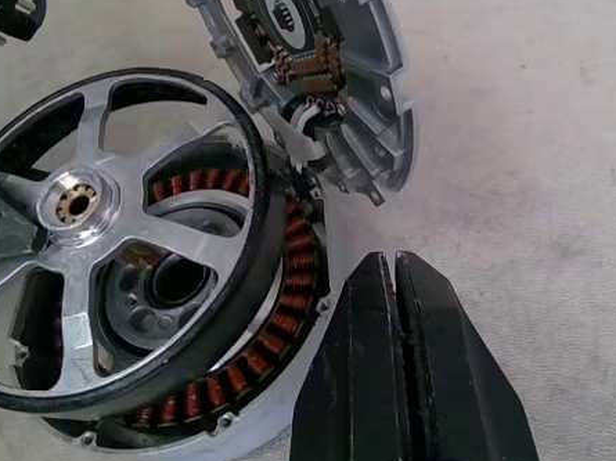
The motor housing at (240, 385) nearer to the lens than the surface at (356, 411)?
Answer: no
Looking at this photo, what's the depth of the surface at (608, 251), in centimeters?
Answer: ~13.8 cm
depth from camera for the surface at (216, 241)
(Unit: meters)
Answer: ~0.117 m
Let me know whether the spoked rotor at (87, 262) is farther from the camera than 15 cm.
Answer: no
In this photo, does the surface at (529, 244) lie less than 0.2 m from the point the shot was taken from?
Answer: yes
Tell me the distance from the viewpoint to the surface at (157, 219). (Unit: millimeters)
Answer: ~122 mm
